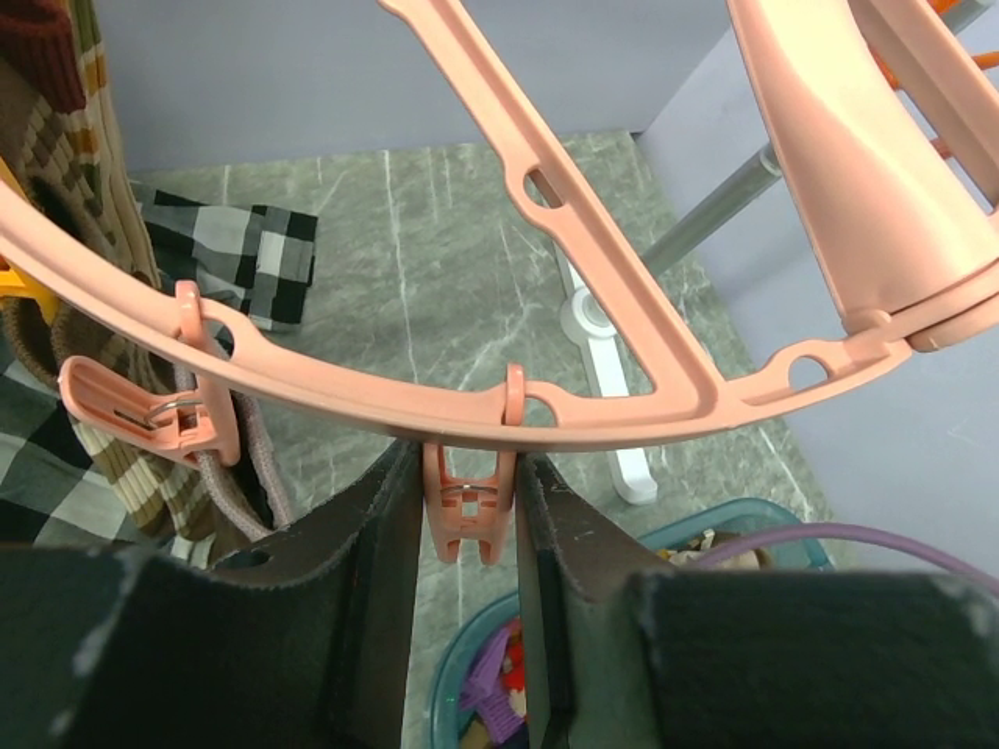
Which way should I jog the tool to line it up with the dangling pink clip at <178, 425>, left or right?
Left

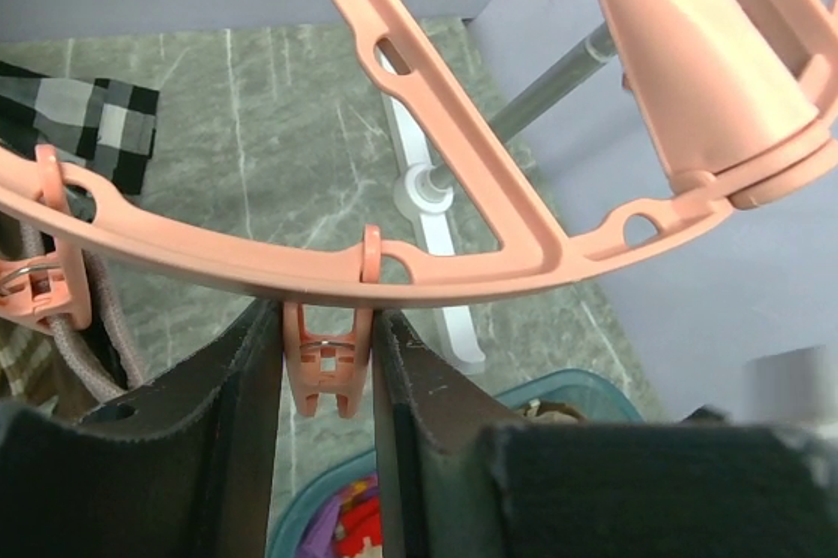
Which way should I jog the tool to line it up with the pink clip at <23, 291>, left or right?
Left

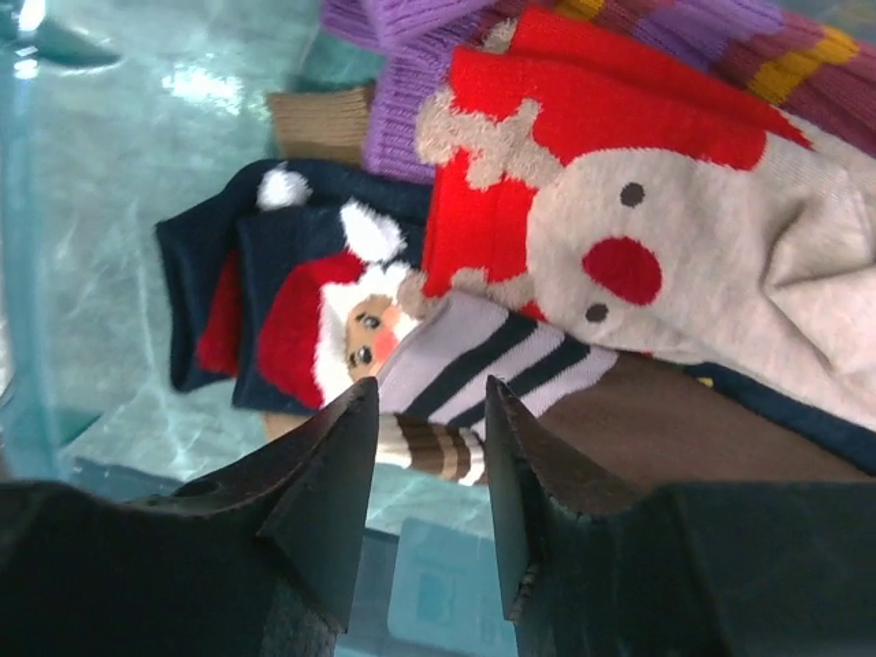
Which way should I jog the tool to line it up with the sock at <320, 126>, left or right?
Left

